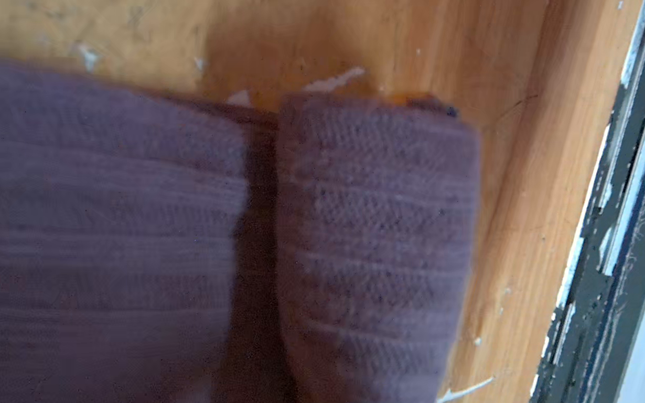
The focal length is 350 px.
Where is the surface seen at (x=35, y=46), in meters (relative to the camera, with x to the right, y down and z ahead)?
(-0.049, -0.025, 0.067)

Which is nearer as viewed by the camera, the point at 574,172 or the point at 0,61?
the point at 0,61

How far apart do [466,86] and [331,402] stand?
0.308ft

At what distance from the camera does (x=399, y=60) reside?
0.097 metres

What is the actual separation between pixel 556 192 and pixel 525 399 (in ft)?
0.335

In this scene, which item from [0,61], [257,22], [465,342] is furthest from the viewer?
[465,342]

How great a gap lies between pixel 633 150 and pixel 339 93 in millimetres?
193

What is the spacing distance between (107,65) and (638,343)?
0.344 m

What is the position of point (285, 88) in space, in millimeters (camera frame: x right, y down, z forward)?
(-8, -26, 86)

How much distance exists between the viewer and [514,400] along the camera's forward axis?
0.547ft

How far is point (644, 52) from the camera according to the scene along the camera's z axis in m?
0.162

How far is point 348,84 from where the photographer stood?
0.093 metres

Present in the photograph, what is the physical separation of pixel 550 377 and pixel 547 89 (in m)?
0.154

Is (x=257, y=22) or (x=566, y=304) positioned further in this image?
(x=566, y=304)

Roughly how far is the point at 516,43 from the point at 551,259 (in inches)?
3.80

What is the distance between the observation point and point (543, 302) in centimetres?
16.0

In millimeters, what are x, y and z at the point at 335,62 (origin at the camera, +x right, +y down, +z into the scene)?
(4, -34, 90)

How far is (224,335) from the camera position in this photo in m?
0.085

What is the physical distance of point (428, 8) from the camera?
0.098m

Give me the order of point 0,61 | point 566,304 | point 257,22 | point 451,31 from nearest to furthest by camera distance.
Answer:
point 0,61, point 257,22, point 451,31, point 566,304

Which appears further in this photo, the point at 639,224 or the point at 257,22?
the point at 639,224

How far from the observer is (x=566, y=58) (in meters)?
0.129

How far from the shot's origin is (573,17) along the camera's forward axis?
0.413 feet
